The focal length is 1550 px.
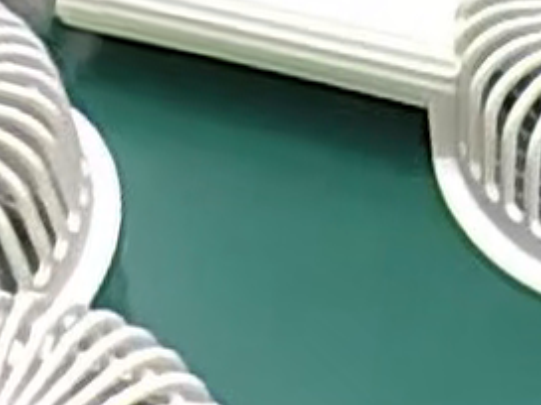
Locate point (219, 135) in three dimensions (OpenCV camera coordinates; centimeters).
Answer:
(-1.0, -1.4, 32.1)

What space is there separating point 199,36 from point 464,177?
60 millimetres

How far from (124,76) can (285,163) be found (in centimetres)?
3.8

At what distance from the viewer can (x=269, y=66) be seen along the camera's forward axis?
1.013 ft

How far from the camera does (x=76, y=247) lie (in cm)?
29.0

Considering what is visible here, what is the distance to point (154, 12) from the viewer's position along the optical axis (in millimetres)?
308

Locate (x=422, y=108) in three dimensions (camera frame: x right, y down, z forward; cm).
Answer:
(3.0, -1.8, 30.1)

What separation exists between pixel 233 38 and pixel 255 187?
0.04m

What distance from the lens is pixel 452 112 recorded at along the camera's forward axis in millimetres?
295

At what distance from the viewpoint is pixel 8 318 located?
0.25 m

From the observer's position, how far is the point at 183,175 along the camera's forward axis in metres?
0.33

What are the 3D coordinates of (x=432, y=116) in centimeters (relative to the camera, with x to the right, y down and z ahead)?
(3.1, -1.7, 29.9)

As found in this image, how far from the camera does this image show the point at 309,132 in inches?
12.32

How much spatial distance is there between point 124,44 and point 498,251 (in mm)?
90

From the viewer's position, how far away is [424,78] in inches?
11.55

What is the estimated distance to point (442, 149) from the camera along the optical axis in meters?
0.30
